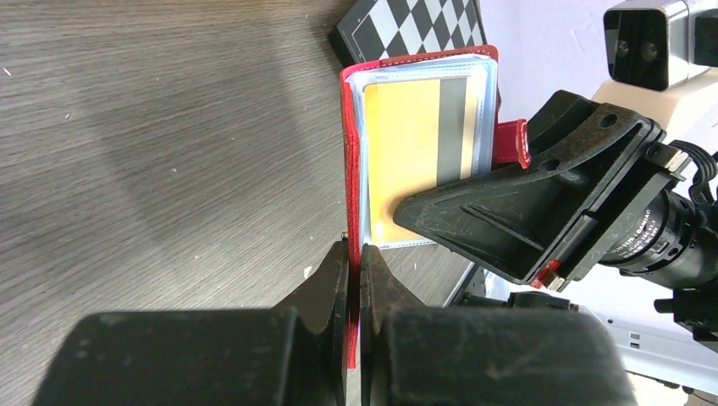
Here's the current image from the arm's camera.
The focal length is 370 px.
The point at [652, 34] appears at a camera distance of 18 centimeters.
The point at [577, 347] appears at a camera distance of 3 centimeters.
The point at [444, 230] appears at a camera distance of 19 centimeters.
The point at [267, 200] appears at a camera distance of 26 centimeters.
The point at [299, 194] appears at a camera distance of 29 centimeters.
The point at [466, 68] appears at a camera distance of 17 centimeters.
